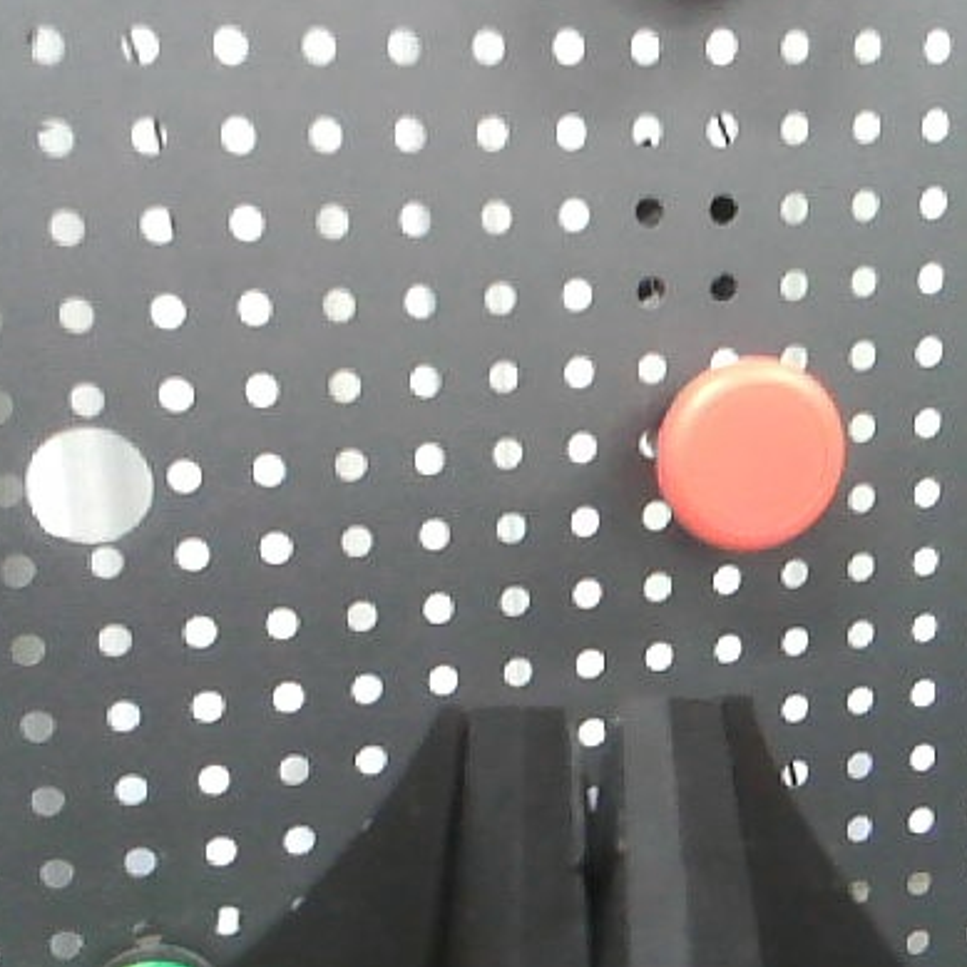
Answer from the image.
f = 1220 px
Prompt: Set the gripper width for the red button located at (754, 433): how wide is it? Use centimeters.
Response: 3.9 cm

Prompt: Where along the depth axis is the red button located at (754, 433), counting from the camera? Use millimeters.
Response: 247 mm

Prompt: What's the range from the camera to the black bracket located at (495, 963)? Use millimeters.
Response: 82 mm

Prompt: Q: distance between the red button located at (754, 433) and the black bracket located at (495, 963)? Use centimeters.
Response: 17.5 cm

